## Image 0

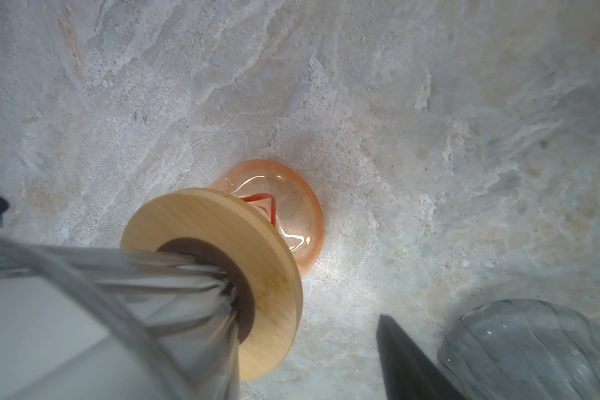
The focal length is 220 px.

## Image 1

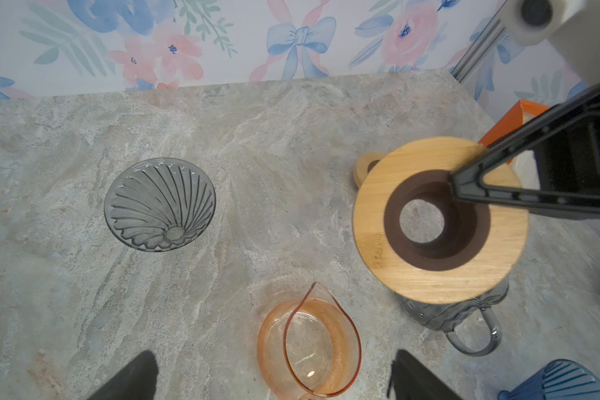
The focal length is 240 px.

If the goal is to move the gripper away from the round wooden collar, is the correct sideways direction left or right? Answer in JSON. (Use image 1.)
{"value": "left"}
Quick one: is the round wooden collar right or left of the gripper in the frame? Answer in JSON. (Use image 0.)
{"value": "left"}
